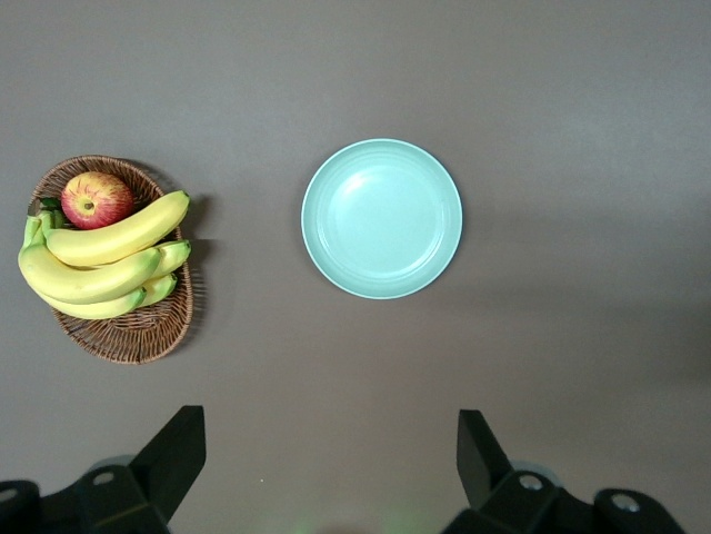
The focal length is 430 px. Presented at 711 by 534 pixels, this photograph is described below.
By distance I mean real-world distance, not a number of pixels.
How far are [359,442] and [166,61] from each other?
575 millimetres

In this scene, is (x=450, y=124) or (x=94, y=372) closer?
(x=450, y=124)

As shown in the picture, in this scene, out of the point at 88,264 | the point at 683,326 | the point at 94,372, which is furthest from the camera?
the point at 94,372

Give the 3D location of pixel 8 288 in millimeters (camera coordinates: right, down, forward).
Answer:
(-504, 24, 613)

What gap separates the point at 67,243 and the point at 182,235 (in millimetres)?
132

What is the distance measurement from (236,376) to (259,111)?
36.6cm

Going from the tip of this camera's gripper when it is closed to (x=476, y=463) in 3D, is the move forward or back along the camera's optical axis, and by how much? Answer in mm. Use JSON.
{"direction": "back", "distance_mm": 40}

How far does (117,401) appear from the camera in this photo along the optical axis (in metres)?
0.644

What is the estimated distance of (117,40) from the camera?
0.528m

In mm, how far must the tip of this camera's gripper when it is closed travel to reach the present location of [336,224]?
411

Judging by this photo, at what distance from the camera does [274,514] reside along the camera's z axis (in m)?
0.675

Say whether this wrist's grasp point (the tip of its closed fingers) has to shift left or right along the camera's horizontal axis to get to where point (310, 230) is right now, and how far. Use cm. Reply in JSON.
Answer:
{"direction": "left", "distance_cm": 5.1}

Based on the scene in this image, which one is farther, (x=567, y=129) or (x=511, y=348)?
(x=511, y=348)

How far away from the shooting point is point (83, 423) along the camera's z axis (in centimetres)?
65.7

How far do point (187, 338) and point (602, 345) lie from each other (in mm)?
576

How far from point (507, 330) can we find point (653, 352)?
199 mm

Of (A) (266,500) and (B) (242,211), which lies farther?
(A) (266,500)

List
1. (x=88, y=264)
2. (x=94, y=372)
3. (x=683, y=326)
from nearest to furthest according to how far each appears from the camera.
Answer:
(x=88, y=264)
(x=683, y=326)
(x=94, y=372)

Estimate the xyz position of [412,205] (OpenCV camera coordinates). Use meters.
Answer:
(0.068, -0.084, 0.544)

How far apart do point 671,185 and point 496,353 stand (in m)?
0.301

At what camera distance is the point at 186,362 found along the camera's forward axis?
62.3 cm

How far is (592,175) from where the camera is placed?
1.739 feet

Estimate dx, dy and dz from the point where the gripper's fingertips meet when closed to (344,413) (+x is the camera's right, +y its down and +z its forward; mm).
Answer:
(-10, 143, 461)

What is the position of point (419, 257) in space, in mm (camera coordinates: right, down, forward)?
(78, -18, 556)

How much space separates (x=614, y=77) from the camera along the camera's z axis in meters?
0.505

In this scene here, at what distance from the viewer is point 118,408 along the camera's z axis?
2.123 ft

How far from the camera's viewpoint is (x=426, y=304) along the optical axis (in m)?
0.580
